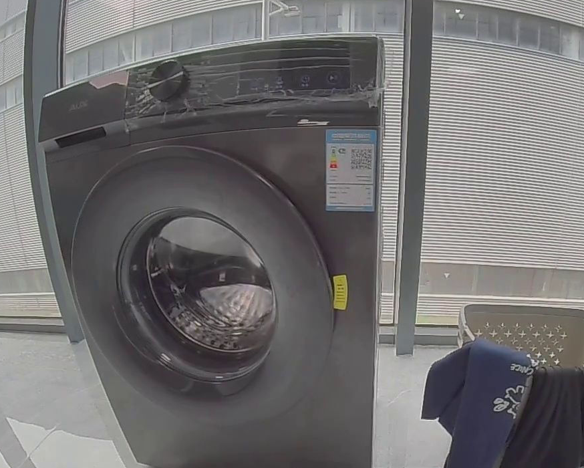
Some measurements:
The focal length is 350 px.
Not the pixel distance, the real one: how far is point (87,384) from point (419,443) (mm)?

1180

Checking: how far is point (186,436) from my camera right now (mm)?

667

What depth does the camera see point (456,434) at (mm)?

524

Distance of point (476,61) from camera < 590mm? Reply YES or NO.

NO.

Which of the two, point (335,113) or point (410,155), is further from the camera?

point (410,155)

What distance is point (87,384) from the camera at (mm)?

1163

